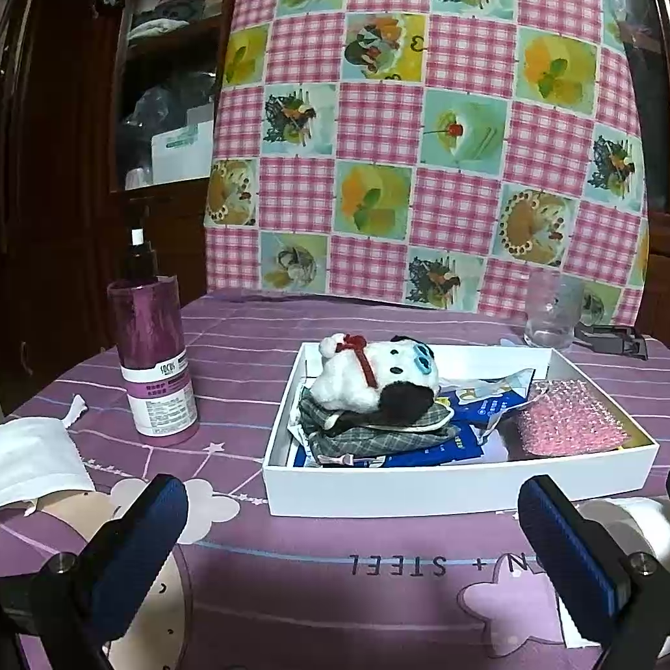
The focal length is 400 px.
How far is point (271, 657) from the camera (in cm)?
14.0
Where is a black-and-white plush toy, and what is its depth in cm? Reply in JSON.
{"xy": [375, 375], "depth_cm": 23.5}
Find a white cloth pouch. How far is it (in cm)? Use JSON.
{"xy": [18, 472], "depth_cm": 21.1}
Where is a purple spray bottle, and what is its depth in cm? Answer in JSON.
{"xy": [154, 362], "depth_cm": 26.7}
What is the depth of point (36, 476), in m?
0.213
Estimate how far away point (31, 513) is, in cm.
19.6
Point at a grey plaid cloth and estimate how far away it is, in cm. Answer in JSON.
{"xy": [375, 437], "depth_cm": 25.0}
